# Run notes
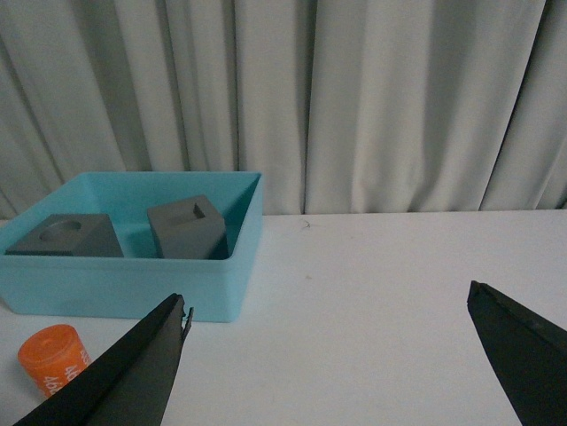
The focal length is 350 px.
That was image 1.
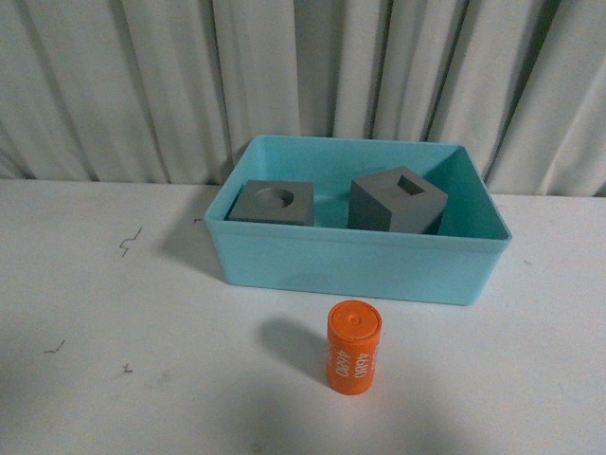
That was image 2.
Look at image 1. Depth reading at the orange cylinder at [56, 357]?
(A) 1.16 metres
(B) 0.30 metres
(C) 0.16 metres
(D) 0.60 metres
(B)

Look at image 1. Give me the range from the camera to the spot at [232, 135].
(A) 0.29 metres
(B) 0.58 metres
(B)

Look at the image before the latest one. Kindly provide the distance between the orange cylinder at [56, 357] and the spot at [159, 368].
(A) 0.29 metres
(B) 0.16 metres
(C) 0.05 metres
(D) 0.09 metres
(A)

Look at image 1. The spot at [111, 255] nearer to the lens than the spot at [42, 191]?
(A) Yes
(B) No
(A)

